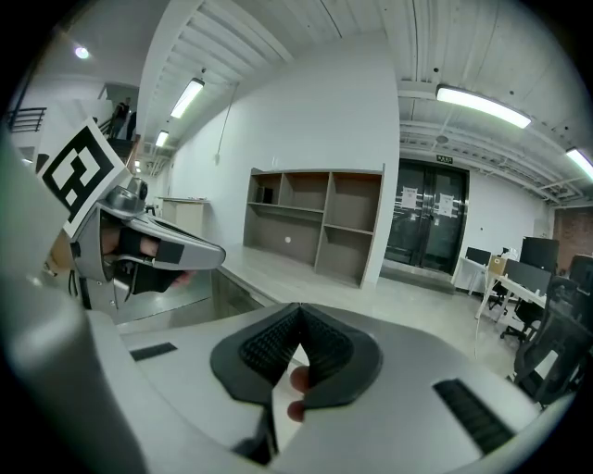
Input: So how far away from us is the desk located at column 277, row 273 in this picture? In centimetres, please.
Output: Looking through the camera, the desk located at column 277, row 273 is about 66.6 centimetres away.
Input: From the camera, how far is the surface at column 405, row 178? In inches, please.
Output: From the viewpoint of this photo, the surface at column 405, row 178 is 101.8 inches away.
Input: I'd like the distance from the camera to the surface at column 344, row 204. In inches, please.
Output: The depth of the surface at column 344, row 204 is 29.6 inches.
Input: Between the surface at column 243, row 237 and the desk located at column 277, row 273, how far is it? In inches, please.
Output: The desk located at column 277, row 273 and the surface at column 243, row 237 are 19.4 inches apart.
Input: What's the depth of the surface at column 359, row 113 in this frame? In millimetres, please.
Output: Measured from the camera, the surface at column 359, row 113 is 655 millimetres away.
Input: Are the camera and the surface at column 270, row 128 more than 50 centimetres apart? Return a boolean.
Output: True
